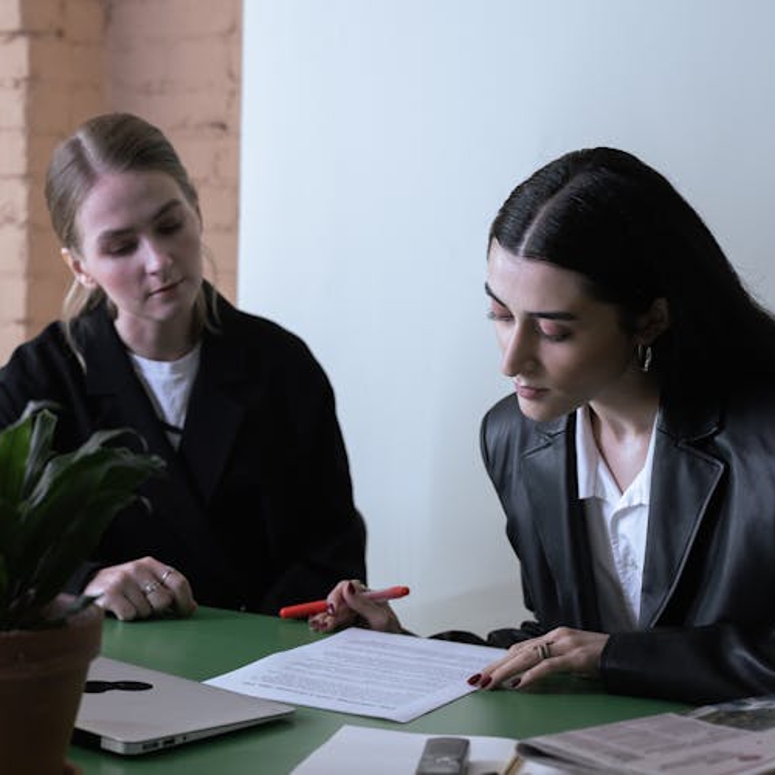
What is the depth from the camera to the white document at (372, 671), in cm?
148.9
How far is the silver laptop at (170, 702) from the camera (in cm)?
131.6
